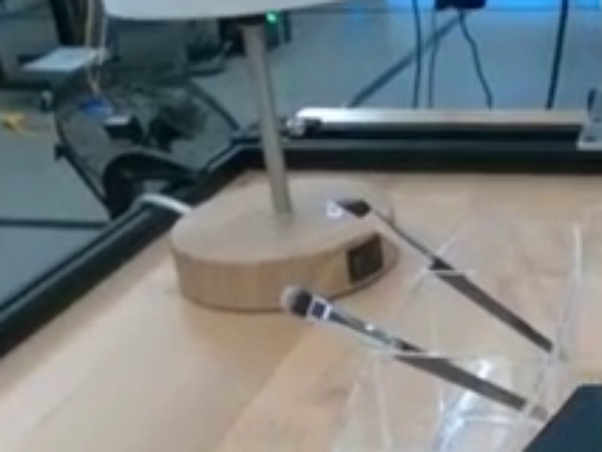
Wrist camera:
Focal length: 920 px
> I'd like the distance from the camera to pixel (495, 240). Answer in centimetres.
Roughly 60.2 cm from the viewpoint.
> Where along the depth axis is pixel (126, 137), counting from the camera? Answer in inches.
I'd estimate 114.8 in.
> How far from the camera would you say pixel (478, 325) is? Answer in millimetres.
503 mm.
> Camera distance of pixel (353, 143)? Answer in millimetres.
791 mm, roughly.
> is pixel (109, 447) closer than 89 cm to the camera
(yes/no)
Yes.
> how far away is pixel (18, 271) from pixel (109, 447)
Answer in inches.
It's about 101.0 in.
